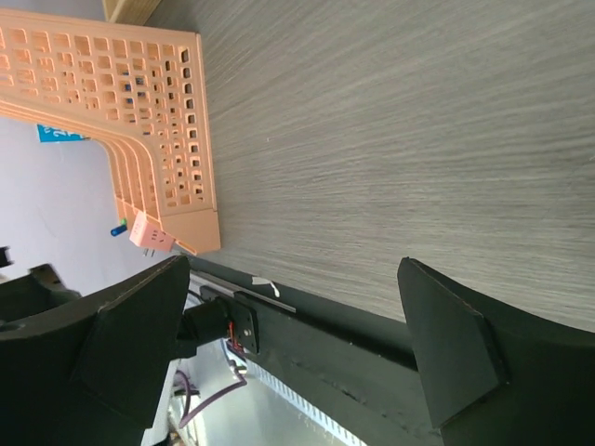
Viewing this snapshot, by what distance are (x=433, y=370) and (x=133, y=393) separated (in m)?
0.090

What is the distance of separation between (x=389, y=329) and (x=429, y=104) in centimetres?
19.2

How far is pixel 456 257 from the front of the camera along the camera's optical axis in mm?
253

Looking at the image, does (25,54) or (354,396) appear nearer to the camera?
(354,396)

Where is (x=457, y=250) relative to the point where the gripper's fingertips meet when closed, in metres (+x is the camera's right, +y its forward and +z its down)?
(0.113, 0.102, 0.001)

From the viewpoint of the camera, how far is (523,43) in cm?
19.7

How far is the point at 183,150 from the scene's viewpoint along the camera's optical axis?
1.718 ft

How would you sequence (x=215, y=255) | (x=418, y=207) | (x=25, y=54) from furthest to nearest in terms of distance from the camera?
1. (x=215, y=255)
2. (x=25, y=54)
3. (x=418, y=207)

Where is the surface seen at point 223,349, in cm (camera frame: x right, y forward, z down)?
(-13.6, 65.7, 23.0)

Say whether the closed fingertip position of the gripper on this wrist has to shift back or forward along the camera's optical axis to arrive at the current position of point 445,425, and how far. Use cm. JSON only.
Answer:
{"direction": "back", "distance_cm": 4.5}

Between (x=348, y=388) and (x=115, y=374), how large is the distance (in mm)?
331

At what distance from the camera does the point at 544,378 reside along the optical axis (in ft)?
0.209

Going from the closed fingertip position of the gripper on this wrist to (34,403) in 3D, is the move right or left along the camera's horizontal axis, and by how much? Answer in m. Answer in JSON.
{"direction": "left", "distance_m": 0.044}

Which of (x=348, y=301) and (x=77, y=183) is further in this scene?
(x=77, y=183)

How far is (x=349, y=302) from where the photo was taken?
13.91 inches

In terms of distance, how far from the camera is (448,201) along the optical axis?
0.822 feet

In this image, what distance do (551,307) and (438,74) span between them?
0.160m

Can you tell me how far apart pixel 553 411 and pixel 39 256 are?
85.0 cm

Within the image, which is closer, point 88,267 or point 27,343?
point 27,343

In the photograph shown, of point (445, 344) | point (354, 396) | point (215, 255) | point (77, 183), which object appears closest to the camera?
point (445, 344)

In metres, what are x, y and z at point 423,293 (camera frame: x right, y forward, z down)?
(0.043, 0.124, 0.024)

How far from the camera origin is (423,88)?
25.0 centimetres

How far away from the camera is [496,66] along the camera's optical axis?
0.689ft

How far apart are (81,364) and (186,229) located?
19.00 inches

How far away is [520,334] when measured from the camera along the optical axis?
2.88 inches

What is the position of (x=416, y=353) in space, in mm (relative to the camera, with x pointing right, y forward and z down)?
(42, 129, 47)

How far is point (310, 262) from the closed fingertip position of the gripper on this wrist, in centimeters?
24.7
